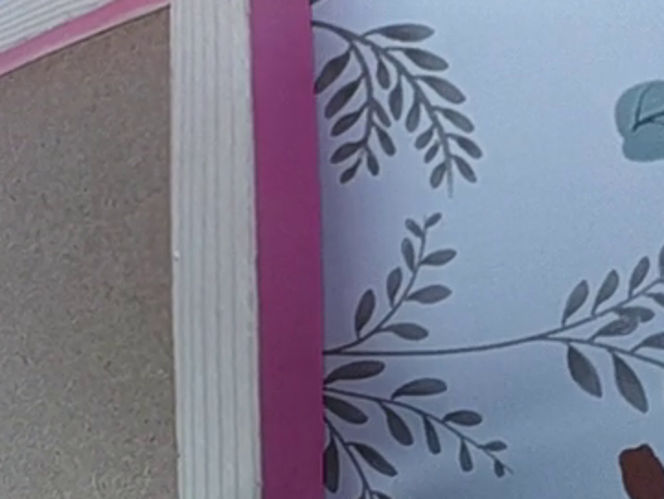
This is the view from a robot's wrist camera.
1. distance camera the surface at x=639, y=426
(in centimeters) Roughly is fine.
8
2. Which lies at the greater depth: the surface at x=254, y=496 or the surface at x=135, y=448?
surface at x=135, y=448
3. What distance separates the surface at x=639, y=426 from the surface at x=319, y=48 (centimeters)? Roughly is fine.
8
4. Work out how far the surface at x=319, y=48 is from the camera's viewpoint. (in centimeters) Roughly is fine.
10
